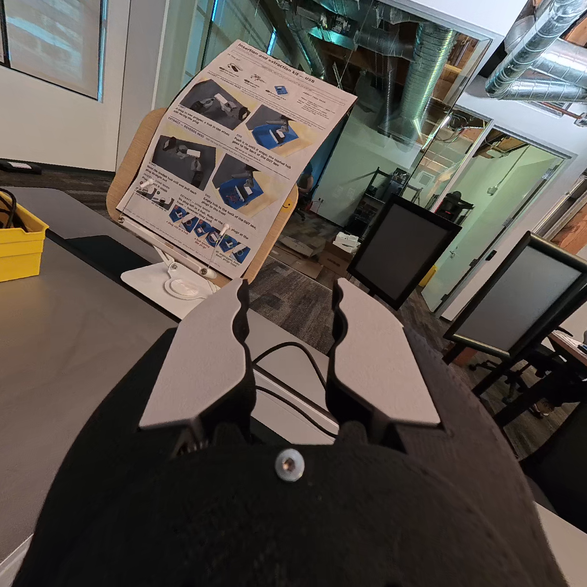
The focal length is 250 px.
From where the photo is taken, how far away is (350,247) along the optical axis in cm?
352.1

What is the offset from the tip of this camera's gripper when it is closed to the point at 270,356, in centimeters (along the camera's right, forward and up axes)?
(-4.8, 38.7, -14.3)

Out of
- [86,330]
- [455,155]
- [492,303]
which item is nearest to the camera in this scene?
[86,330]

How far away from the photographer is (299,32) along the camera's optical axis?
3.787 meters

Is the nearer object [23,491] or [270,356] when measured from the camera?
[23,491]

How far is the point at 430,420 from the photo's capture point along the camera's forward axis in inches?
2.44

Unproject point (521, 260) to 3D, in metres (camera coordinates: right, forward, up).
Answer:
(0.536, 0.580, 0.077)

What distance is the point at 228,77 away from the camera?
474mm

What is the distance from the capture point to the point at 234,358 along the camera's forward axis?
0.080m

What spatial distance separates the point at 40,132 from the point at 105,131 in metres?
0.614

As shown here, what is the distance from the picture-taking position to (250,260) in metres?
0.435

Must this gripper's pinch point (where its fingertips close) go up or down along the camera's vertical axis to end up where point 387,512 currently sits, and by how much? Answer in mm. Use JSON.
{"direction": "down", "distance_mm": 46}

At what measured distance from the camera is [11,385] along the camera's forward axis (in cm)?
30.0

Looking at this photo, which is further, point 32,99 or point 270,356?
point 32,99

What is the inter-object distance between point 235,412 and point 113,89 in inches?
153.16

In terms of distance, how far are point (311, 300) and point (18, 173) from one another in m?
2.870

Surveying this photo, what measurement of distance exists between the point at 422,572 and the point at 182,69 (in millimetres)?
4002

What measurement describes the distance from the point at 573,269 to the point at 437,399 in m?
0.843

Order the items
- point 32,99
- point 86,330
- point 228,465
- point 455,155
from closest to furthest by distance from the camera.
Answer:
1. point 228,465
2. point 86,330
3. point 32,99
4. point 455,155

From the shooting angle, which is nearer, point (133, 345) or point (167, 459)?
point (167, 459)

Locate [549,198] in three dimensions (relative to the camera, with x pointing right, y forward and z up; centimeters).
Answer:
(308.9, 297.5, 115.0)

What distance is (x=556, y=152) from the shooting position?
2.839m

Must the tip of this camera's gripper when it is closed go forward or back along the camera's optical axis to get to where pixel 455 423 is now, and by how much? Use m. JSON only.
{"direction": "back", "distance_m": 0.084}

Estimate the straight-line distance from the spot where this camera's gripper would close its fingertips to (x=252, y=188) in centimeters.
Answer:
34.6

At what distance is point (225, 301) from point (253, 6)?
5.646 m

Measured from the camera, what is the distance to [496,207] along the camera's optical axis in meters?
3.715

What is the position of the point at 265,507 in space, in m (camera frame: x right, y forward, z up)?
(-0.005, 0.044, -0.039)
